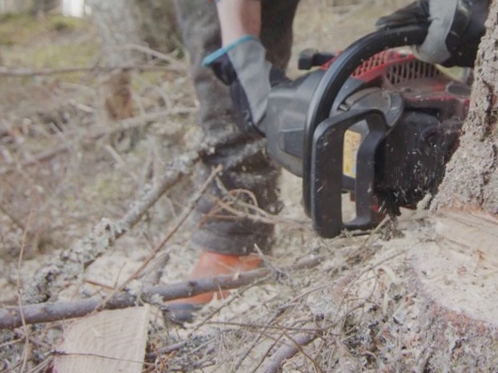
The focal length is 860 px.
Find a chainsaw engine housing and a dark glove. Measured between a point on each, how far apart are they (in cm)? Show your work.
Chainsaw engine housing: at (365, 134), depth: about 120.0 cm
Dark glove: at (447, 18), depth: about 127.3 cm
Offset in the image plane: about 20.7 cm
Depth offset = 127.3 - 120.0 = 7.3 cm
Distance = sqrt(offset in the image plane^2 + depth offset^2) = sqrt(20.7^2 + 7.3^2) = 21.9 cm
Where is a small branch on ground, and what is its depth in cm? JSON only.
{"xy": [54, 311], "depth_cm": 123.4}
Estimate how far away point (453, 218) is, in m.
1.091
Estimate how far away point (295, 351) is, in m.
1.083
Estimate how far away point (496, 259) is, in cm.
106.0
